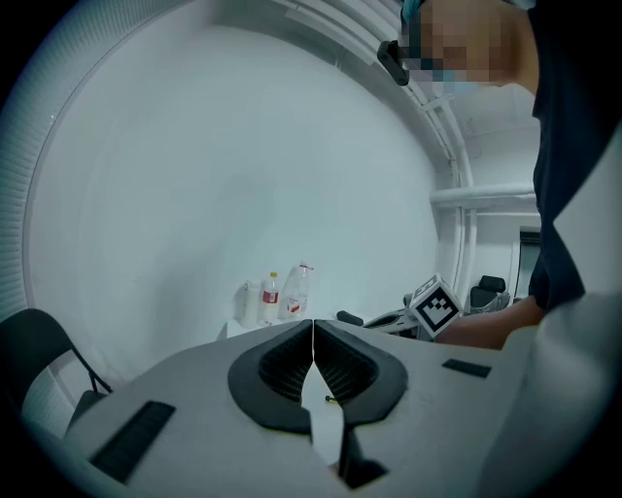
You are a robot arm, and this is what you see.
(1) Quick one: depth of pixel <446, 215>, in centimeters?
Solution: 173.9
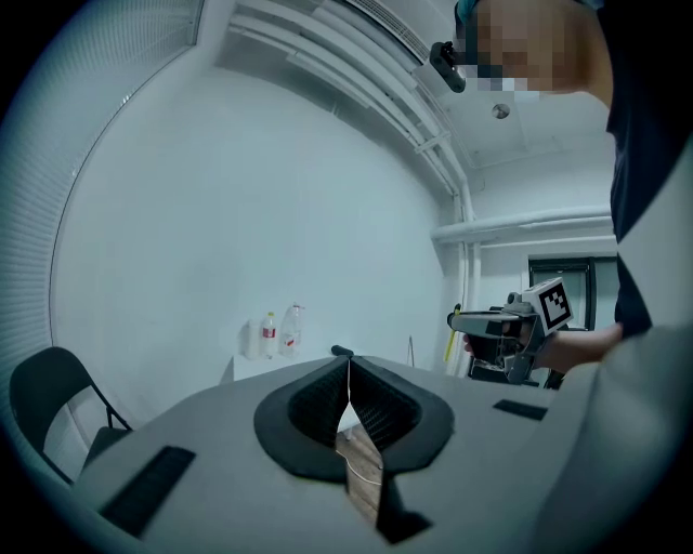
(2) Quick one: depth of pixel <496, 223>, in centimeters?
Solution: 138.7
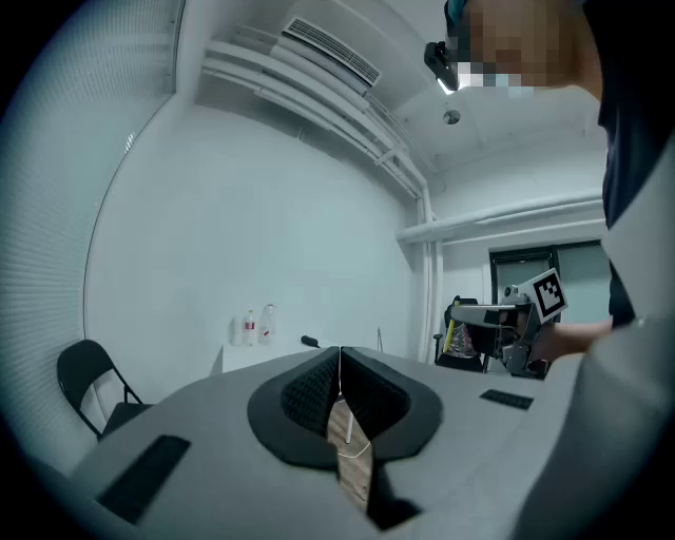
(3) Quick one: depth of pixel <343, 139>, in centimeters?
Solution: 181.9
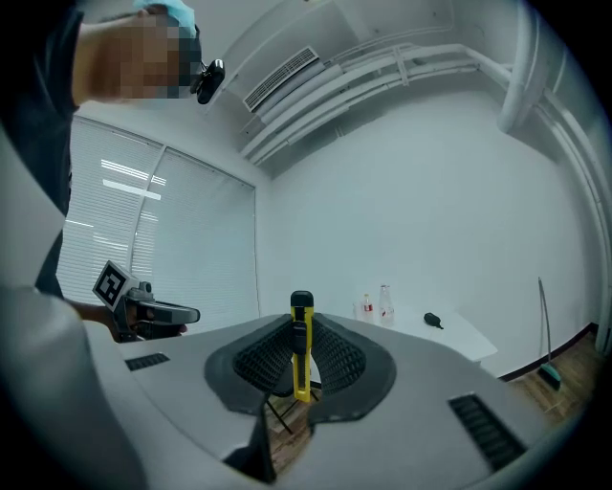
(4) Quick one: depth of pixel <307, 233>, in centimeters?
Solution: 151.8
